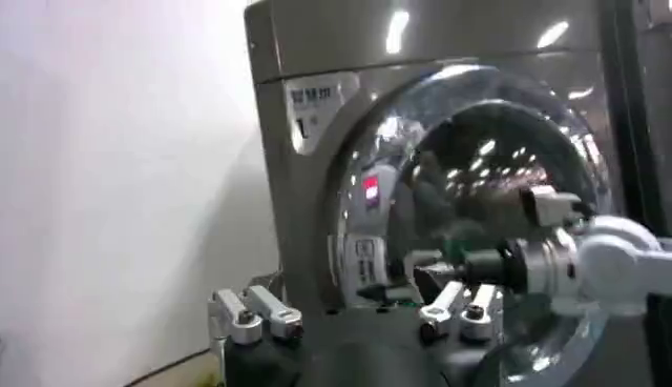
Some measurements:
Prompt: Need the closer of point column 128, row 343 and the door @ column 369, row 158 to the camera. Answer in a sentence.
Response: Between point column 128, row 343 and the door @ column 369, row 158, the lens is nearest to the door @ column 369, row 158.

Prompt: Could you tell me how far apart the door @ column 369, row 158 and point column 128, row 343 really are? Roughly is fine. Answer in a sentence.
Response: The direct distance between the door @ column 369, row 158 and point column 128, row 343 works out to 115 cm.

Prompt: what depth is point column 64, row 141 at
Roughly is fine. Answer in a sentence.
Response: The camera sees point column 64, row 141 at a depth of 120 cm.

Prompt: Give the 3D distance separating point column 149, row 264 and point column 357, row 117. Roughly is fine. Answer in a sentence.
Response: The direct distance between point column 149, row 264 and point column 357, row 117 works out to 103 cm.

Prompt: Tell me the distance between the camera and point column 164, row 151. Roughly is fine. Answer in a sentence.
Response: The camera is separated from point column 164, row 151 by 128 cm.

